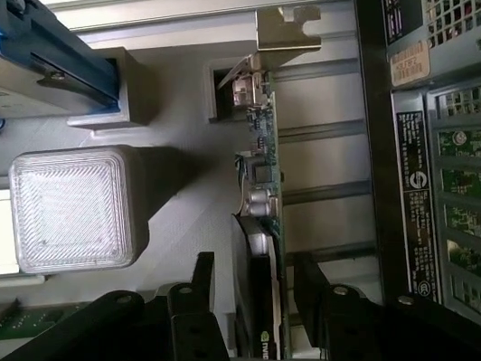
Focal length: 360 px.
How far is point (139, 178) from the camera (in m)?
0.089
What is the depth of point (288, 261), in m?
0.226
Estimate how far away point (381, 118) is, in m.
0.209
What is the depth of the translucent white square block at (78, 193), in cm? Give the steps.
Real size ~ 2.8 cm
Edge pixels: (74, 148), (86, 269)
Apparent size = sqrt((86 - 74)**2 + (269 - 148)**2) = 122 px
Distance from the camera = focal length * real size / apparent size = 360 * 2.8 / 122 = 8.3 cm
